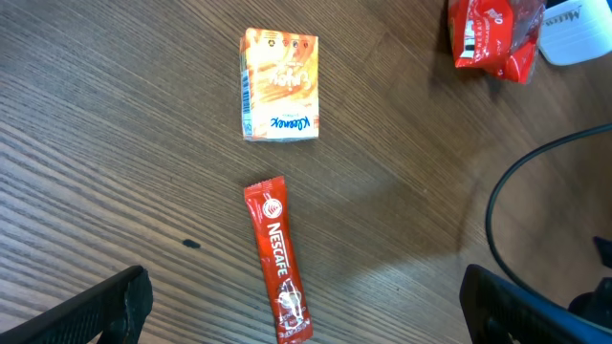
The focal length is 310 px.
In the image, the sideways direction away from the red packet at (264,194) for the gripper is right.
To line up with the gripper, the barcode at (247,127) should be shifted sideways, as seen in the image, to the right.
Horizontally, the gripper falls on this side of the orange Kleenex pack in the photo: right
The vertical direction in the image that takes the gripper toward the orange Kleenex pack is up.
The way the orange Kleenex pack must go, vertically in the frame, to land at the red packet is down.
